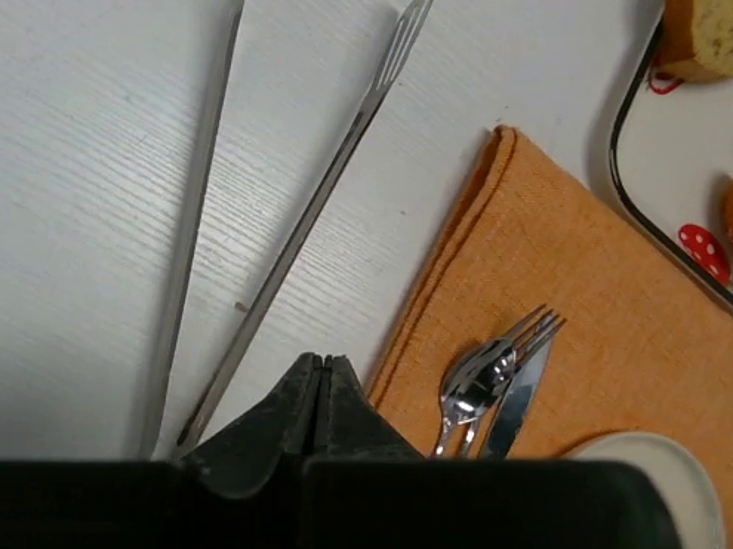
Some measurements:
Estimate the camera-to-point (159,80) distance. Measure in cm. 25.9
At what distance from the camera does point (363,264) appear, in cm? 30.4
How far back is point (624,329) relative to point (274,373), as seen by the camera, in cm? 9.3
